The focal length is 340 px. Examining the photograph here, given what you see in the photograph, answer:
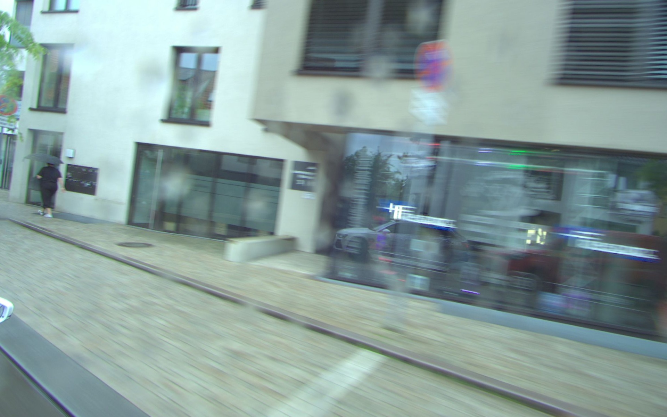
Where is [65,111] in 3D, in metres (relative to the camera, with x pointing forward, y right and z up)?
(12.72, -10.01, 3.81)

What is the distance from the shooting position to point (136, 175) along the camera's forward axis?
1160cm

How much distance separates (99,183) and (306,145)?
26.2 feet

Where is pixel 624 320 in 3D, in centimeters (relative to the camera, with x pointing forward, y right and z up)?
(577, 487, -166)

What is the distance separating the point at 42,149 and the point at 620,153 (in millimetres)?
18045

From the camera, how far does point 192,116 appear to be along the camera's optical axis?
11077mm

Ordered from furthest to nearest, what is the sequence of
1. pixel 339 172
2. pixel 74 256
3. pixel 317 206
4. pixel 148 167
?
pixel 148 167
pixel 339 172
pixel 317 206
pixel 74 256

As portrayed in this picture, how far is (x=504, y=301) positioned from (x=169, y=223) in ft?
38.9

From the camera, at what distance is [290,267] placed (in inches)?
285

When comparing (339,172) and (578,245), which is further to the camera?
(339,172)

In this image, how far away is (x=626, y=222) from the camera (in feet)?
17.0

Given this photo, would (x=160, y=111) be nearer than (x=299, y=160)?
No

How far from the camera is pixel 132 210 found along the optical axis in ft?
38.1

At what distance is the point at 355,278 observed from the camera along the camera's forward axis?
657 centimetres

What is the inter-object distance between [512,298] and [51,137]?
15923 millimetres

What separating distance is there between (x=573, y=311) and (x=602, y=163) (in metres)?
2.54

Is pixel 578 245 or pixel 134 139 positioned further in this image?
pixel 134 139

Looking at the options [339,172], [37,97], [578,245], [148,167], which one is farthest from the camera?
[37,97]

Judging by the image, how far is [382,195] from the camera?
21.3ft

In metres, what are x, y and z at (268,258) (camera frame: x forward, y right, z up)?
(8.04, -1.57, -0.92)

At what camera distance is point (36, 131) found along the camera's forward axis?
1313 centimetres

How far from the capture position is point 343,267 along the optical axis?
6921 millimetres

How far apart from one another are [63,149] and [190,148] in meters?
5.46
